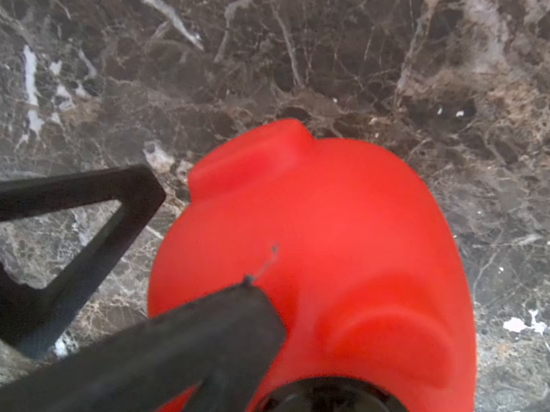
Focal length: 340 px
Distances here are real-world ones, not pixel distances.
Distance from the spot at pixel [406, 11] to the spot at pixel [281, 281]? approximately 5.3 inches
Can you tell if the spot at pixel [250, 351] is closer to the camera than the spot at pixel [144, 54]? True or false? true
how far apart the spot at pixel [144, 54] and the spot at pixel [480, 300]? approximately 8.0 inches
